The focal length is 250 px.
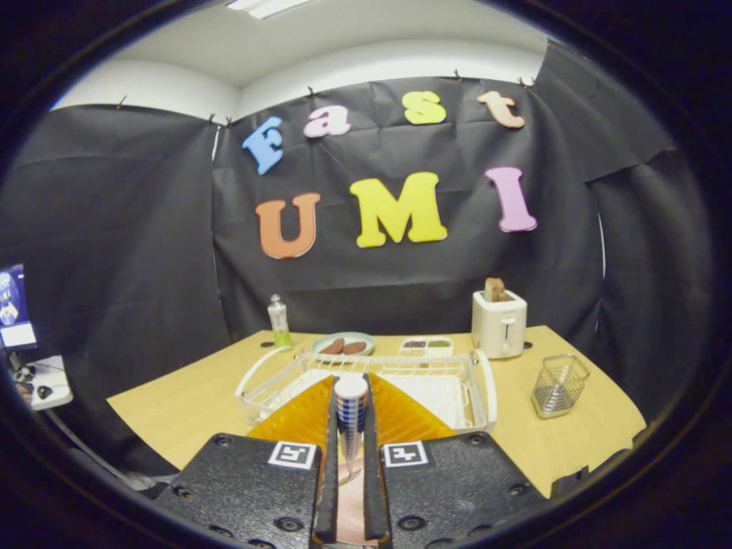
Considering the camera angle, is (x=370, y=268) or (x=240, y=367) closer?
(x=240, y=367)

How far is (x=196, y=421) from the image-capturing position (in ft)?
0.977

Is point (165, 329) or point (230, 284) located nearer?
point (165, 329)

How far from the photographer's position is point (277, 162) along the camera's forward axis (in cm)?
98.3

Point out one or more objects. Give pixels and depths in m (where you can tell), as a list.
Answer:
- small wire basket (559, 386)
- white wire dish rack (479, 380)
- small divided tray (426, 346): 0.715 m
- spoon (351, 415): 0.093 m
- monitor (8, 305)
- green-capped bottle (278, 320): 0.744 m

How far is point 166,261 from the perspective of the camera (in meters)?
0.772

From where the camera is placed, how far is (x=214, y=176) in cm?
99.7

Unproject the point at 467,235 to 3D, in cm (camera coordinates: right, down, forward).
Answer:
(37.4, -16.7, 84.6)

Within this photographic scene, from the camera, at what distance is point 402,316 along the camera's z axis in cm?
91.7

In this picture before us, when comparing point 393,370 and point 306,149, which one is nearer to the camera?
point 393,370

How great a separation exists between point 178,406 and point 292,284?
28.81 inches

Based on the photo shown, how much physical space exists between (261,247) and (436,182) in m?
0.799

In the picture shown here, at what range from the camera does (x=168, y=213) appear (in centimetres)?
77.2

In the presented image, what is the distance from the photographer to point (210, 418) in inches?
12.68

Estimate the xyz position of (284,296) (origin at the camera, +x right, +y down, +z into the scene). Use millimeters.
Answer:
(-348, 106, 1012)

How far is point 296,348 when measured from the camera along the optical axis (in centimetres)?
77.3

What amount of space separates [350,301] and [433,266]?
0.354 metres

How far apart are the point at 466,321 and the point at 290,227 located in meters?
0.830
